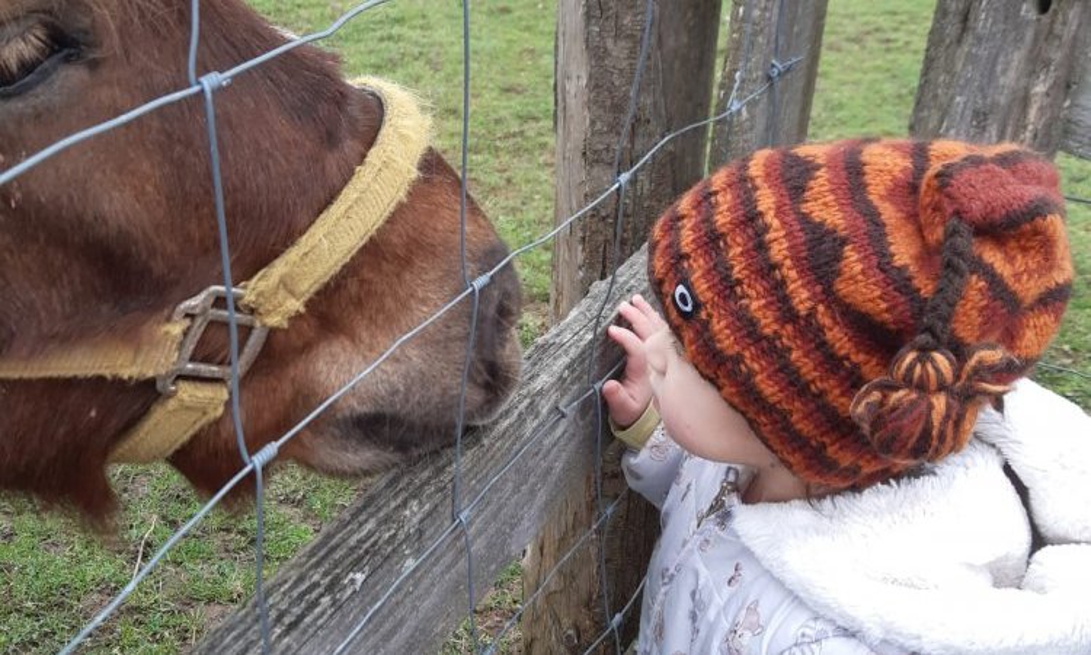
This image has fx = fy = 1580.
### distance from camera to the knit hat at (864,294)?
(A) 79.8 centimeters
(B) 117.2 centimeters
(C) 172.0 centimeters
A

### Is the halter buckle at (197,329) at less than 100 centimeters from the camera?
(A) Yes
(B) No
A

### Distance of the knitted tassel at (931,401) from the lens?
(A) 132.7 centimeters
(B) 75.6 centimeters
B

### Give the depth of the surface at (198,211) relative to the camera.
(A) 21.5 centimeters
(B) 42.3 centimeters
(C) 164.4 centimeters
(D) 83.4 centimeters
D

### What distance is there between the knit hat at (864,294) and the halter buckle at (197,329)?
(A) 35.2 centimeters
(B) 50.4 centimeters
(C) 72.3 centimeters
A

